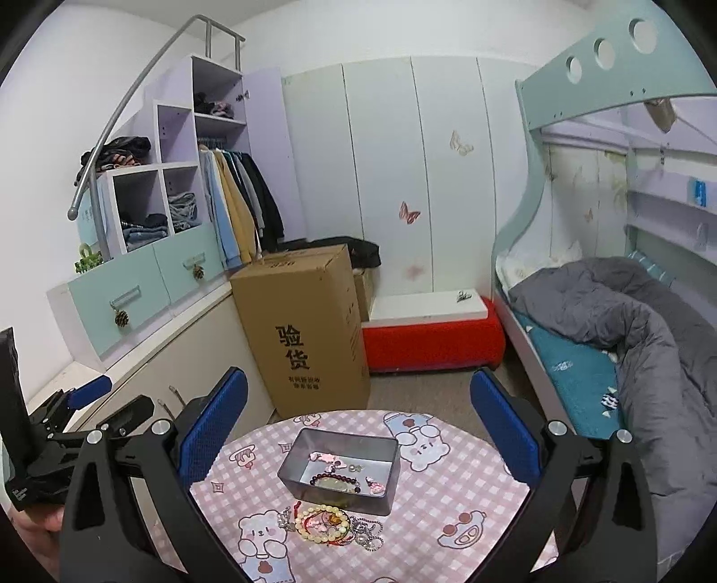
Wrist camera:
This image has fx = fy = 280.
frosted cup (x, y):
Not in the image
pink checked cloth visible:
Yep
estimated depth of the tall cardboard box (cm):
105.9
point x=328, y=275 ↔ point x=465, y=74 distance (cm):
137.8
